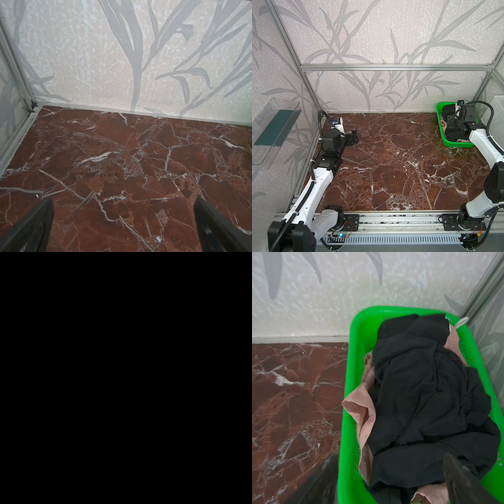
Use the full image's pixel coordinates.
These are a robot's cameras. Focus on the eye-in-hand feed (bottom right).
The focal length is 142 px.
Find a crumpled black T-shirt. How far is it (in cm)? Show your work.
Pixel: (428, 393)
Edge pixels: (432, 315), (434, 483)
Size in pixels = sqrt((434 - 432)^2 + (483 - 315)^2) = 168 px
Physical size ≈ 28.2 cm
Distance = focal length * physical size / size in pixels = 142 * 28.2 / 168 = 23.8 cm
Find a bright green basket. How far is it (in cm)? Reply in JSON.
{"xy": [358, 324], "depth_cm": 29.6}
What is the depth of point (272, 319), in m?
0.347
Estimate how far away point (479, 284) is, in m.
0.332
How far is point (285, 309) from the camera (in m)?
0.331
